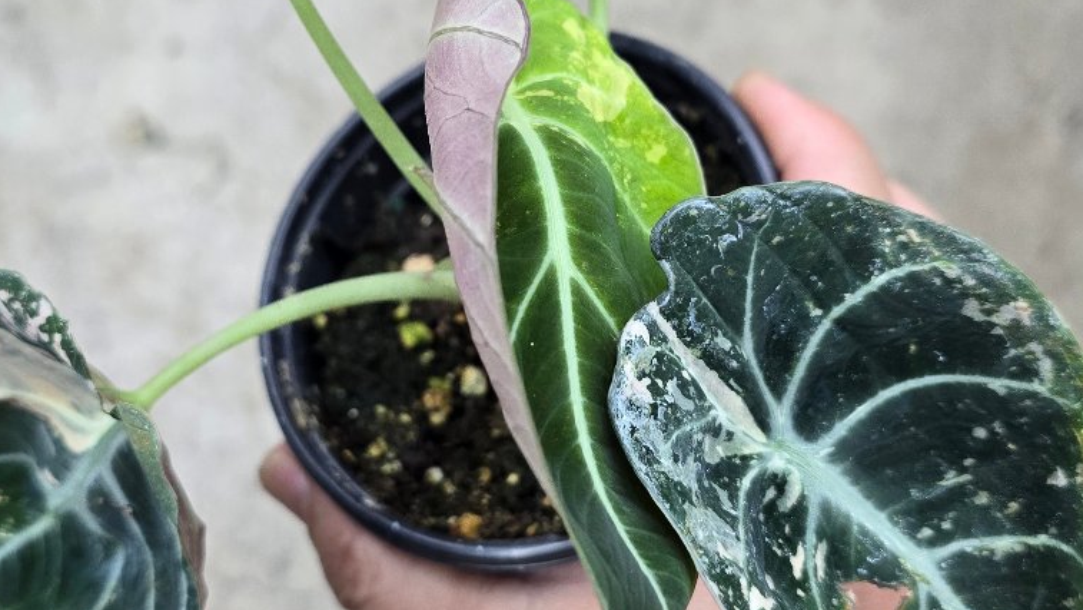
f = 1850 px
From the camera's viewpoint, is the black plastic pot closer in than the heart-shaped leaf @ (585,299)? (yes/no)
No.
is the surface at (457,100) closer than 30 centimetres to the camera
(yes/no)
Yes.
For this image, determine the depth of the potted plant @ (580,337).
26.4 centimetres.
